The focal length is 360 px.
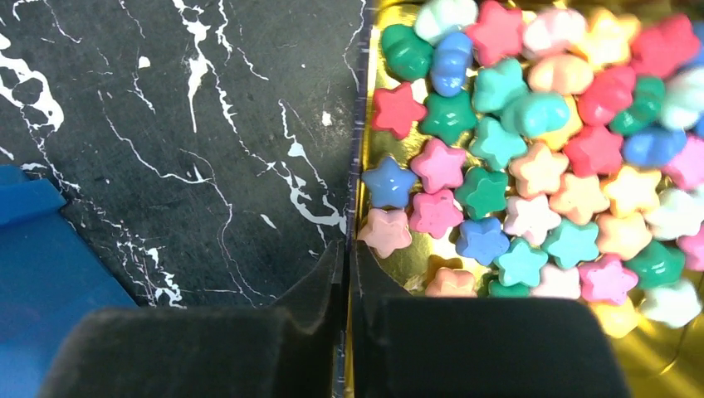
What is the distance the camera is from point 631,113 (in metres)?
0.141

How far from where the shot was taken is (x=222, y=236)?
188 millimetres

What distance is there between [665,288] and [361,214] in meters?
0.144

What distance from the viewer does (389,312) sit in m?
0.035

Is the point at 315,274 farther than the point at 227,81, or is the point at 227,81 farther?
the point at 227,81

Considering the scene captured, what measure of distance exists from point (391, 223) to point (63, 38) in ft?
0.582

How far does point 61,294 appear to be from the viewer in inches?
6.41

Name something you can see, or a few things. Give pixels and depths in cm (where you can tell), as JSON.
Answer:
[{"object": "tray", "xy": [357, 124]}, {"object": "candies", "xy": [531, 166], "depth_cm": 14.9}]

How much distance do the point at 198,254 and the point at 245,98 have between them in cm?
8.6

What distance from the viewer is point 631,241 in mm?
156

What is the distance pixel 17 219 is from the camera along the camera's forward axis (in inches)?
6.28

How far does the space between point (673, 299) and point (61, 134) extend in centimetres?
30.5

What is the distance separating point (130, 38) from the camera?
6.58 inches

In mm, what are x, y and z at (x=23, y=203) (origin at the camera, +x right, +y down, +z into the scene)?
(-152, 0, 164)

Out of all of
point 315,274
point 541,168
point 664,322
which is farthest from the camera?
point 664,322

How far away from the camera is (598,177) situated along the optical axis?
0.153 metres

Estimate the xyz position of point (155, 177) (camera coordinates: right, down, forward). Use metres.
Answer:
(-0.101, -0.013, 0.183)

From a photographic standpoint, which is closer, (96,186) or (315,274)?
(315,274)
